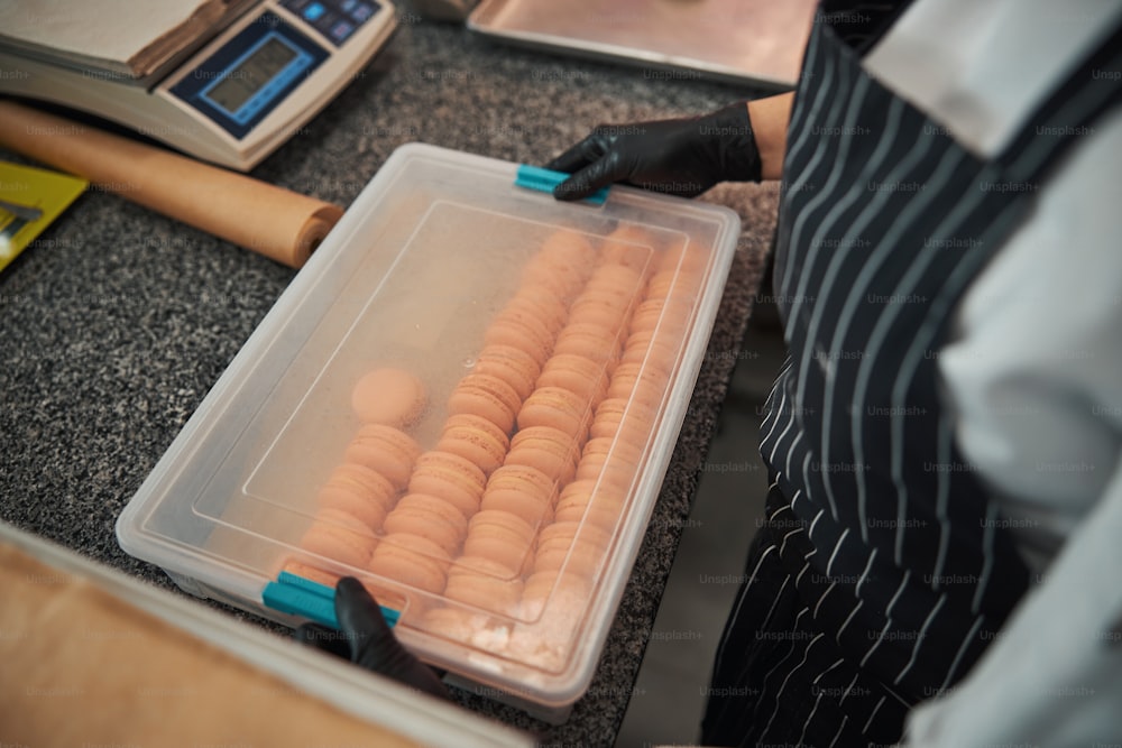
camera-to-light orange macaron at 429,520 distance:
22.2 in
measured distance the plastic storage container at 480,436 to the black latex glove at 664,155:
10.0 in
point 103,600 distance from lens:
17.6 in
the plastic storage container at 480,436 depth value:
23.6 in
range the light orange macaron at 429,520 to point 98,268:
14.9 in
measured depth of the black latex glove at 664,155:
27.7 in
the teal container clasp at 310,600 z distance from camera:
20.9 in
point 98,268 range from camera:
29.7 in
